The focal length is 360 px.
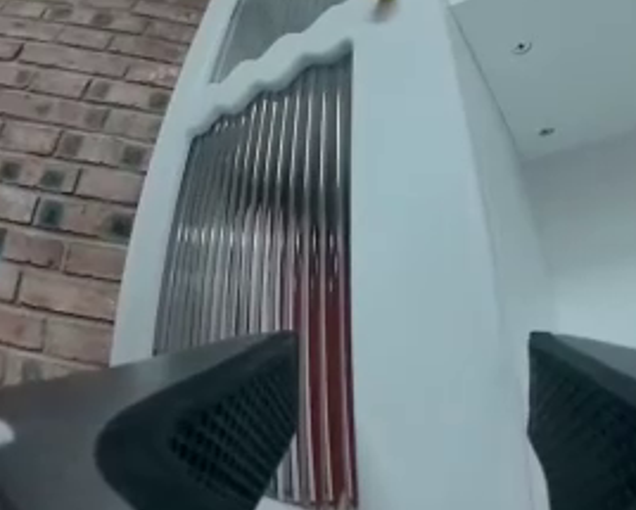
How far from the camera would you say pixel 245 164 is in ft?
0.791

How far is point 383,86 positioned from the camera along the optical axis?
0.159 metres

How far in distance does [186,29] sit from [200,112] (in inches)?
21.30

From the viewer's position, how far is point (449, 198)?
0.126m

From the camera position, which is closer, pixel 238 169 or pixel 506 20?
pixel 506 20

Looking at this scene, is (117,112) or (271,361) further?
(117,112)

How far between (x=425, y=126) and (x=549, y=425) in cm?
11.7

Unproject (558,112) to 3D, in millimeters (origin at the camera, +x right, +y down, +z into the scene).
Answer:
(213, -120, 254)

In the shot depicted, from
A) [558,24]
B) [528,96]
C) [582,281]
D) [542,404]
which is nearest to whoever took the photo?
[542,404]

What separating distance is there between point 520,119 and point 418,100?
194 mm

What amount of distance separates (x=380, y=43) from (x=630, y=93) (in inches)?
9.56

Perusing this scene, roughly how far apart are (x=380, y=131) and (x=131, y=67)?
681 millimetres

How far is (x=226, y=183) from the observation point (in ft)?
0.819

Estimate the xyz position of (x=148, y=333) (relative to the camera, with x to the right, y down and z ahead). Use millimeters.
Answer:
(-120, 58, 262)

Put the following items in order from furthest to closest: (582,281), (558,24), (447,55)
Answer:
1. (582,281)
2. (558,24)
3. (447,55)

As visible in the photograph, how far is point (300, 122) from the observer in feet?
0.694

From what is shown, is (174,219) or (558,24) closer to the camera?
(558,24)

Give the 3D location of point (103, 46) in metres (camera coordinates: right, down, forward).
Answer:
(-0.456, -0.383, 0.618)

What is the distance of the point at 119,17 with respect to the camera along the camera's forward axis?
0.639 meters

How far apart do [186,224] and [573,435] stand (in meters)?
0.263

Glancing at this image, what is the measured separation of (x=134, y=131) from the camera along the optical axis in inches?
23.46

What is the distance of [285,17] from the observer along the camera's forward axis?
0.868 feet

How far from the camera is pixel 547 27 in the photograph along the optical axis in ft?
0.550
